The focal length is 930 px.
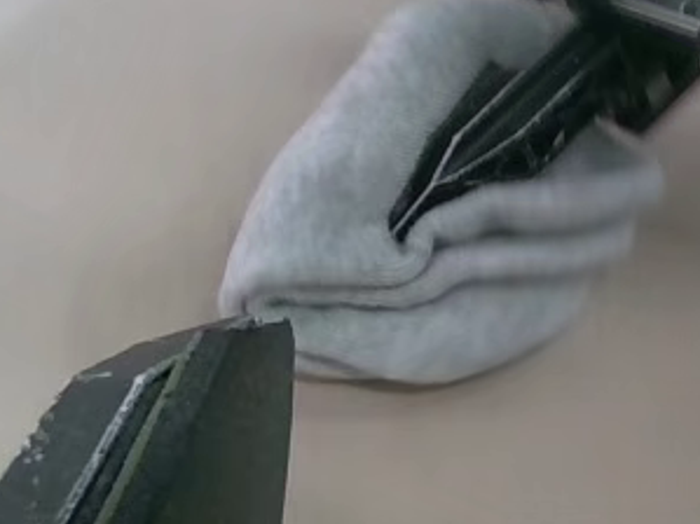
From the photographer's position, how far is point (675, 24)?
22.3cm

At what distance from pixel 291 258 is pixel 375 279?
0.020m

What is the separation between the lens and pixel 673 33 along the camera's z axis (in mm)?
225

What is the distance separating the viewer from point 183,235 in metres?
0.275

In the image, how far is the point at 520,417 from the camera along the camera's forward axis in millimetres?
217

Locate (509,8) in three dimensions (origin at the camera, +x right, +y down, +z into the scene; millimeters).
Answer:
(47, -75, 271)

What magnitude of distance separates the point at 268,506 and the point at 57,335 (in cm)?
16.4

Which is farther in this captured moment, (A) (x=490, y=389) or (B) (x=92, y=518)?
(A) (x=490, y=389)

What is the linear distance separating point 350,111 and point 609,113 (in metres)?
0.071

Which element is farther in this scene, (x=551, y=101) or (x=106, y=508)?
(x=551, y=101)

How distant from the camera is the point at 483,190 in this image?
0.775ft

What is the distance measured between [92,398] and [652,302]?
7.83 inches

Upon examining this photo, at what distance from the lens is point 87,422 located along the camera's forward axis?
73 millimetres

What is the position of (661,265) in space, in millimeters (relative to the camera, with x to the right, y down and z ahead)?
(90, 1, 257)

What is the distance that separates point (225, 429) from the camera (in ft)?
0.261

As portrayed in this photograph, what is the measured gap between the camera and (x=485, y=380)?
22.7 centimetres

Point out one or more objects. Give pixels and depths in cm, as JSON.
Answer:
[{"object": "socks", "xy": [441, 251], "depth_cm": 23.4}]
